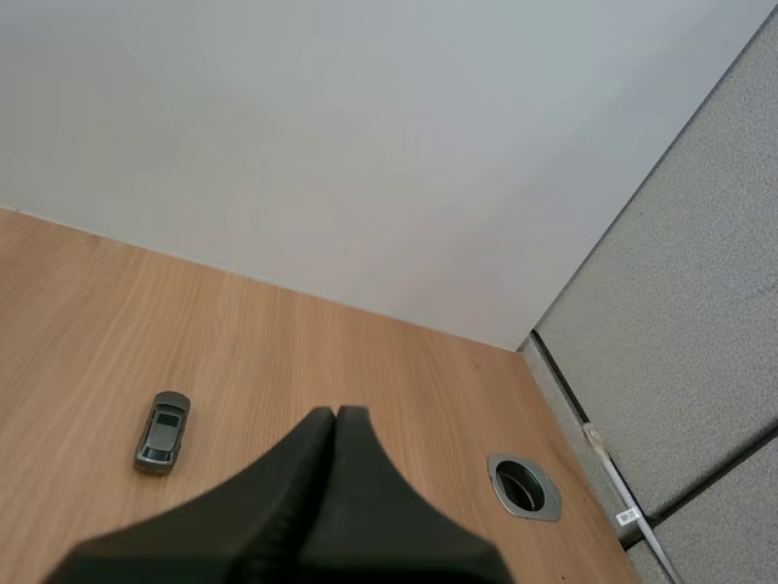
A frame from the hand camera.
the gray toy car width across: 2.4cm.
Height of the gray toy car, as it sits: 2.3cm.
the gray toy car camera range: 31.1cm.
